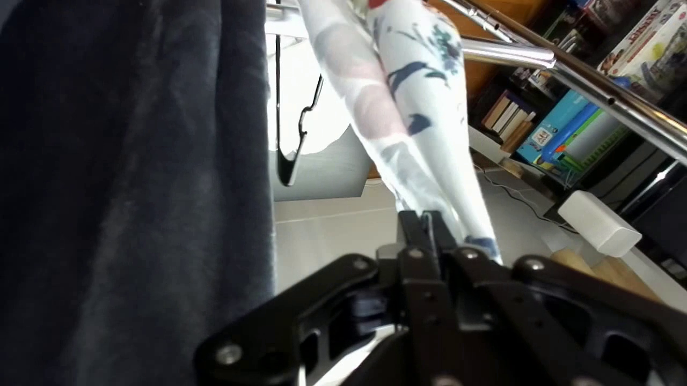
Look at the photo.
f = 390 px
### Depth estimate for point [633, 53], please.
115.8 centimeters

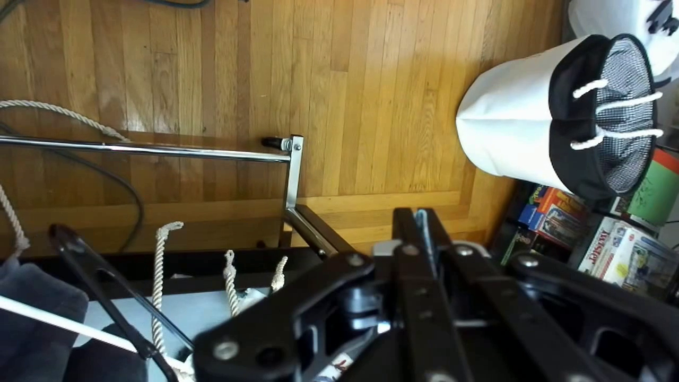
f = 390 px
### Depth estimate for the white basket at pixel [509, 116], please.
102.1 centimeters

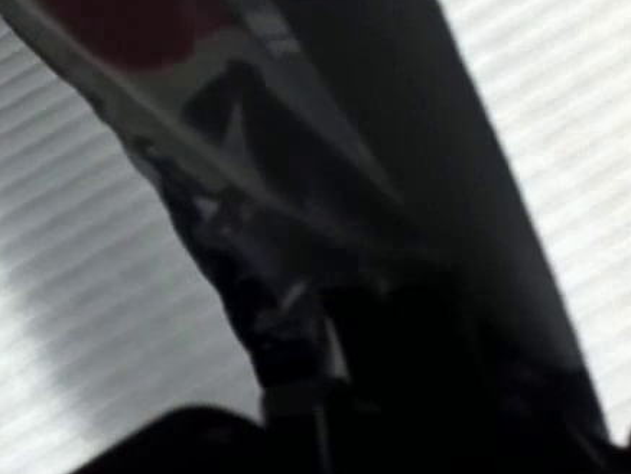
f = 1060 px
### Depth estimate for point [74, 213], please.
86.0 centimeters

